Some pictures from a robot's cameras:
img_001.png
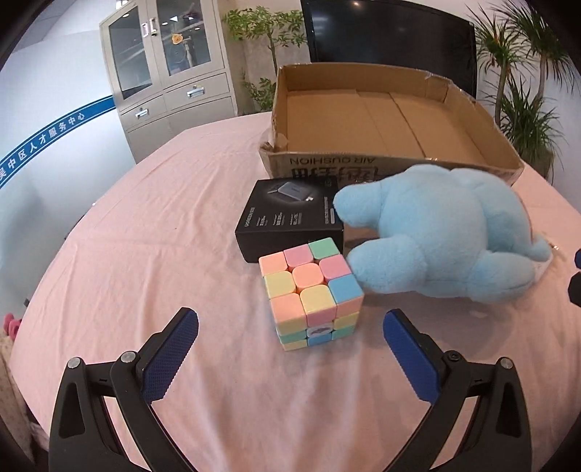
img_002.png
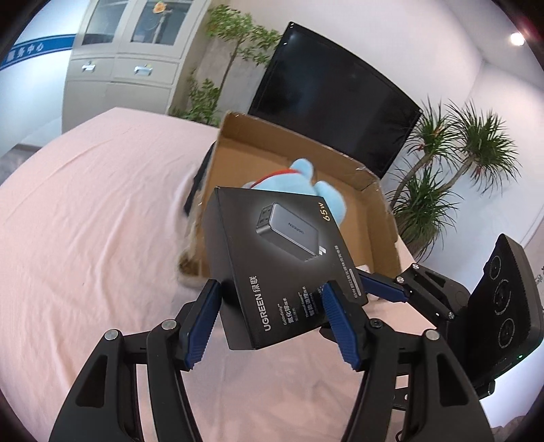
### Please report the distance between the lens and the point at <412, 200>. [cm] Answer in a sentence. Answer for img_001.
The depth is 11.1 cm.

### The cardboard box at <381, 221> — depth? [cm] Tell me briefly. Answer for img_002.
About 44.5 cm.

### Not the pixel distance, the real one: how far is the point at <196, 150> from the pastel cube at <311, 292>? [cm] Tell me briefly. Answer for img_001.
Just about 60.3 cm.

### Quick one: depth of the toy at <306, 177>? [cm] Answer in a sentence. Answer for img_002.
It's 30.4 cm away.

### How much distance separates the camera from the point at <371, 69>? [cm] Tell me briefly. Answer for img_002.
81.6 cm from the camera.

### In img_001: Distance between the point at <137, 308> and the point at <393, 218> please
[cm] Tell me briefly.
Estimated: 25.2 cm.

